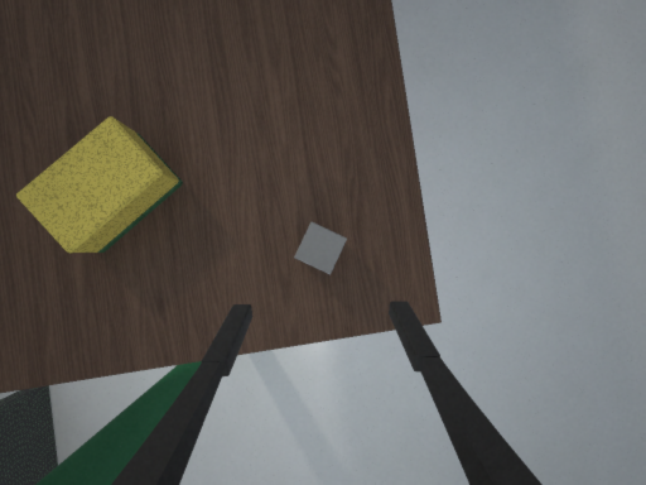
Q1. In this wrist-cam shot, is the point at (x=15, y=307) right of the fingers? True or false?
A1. false

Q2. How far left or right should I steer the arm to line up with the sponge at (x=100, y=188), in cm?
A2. left by 17.0 cm

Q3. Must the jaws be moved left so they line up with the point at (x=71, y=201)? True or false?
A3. true

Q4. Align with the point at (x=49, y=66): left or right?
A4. left

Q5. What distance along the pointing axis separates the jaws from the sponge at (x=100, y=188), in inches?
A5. 4.0 in

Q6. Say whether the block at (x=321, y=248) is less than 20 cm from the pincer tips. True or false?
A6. true

